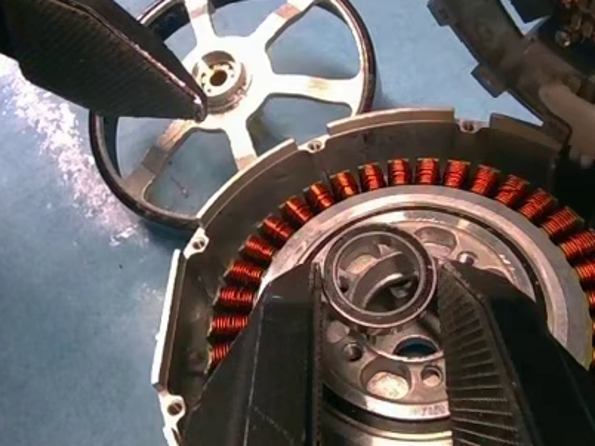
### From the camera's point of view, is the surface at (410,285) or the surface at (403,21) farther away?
the surface at (403,21)

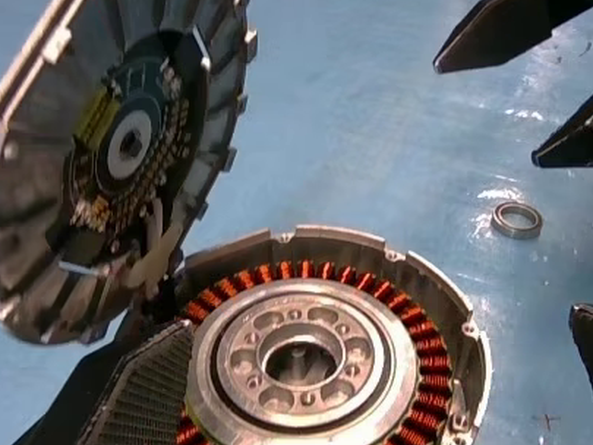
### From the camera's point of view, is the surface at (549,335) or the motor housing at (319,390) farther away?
the surface at (549,335)

